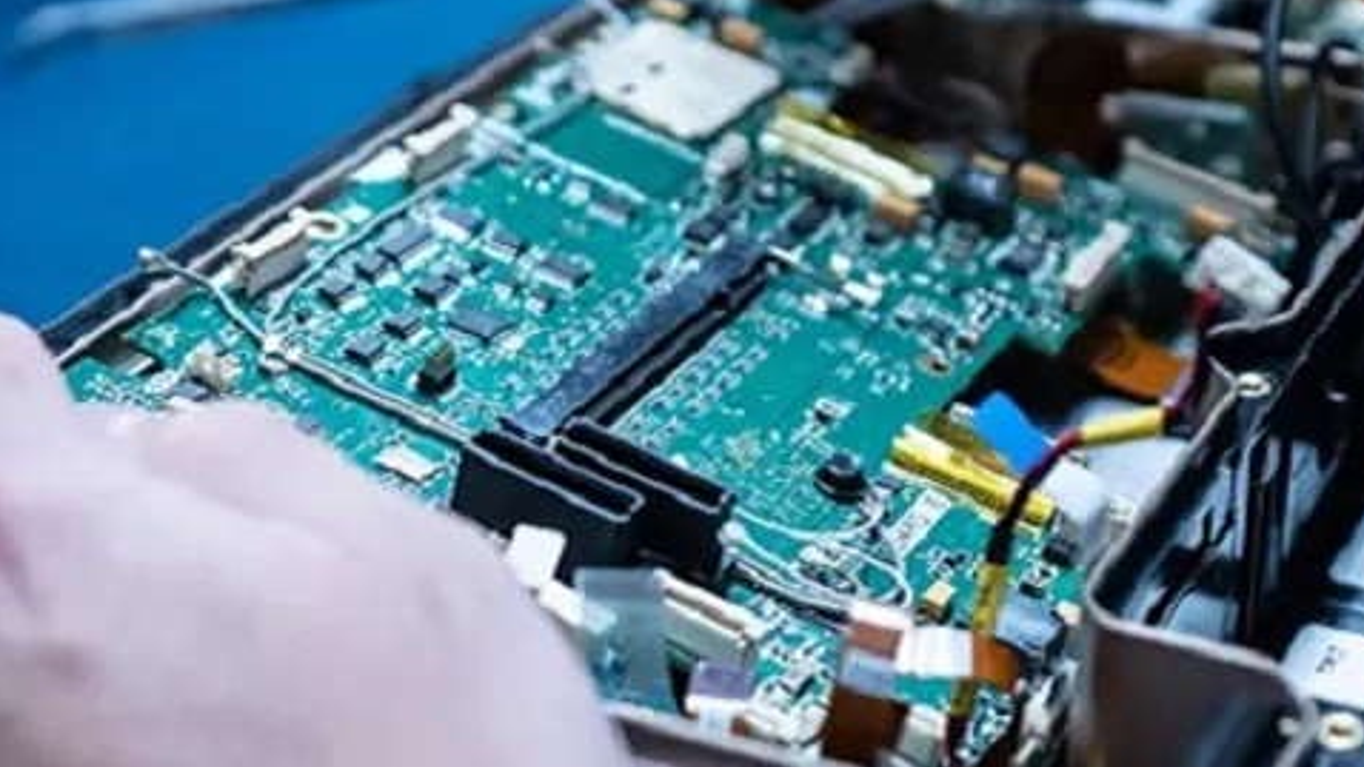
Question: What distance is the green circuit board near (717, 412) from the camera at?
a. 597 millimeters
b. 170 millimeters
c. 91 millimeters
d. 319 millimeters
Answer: a

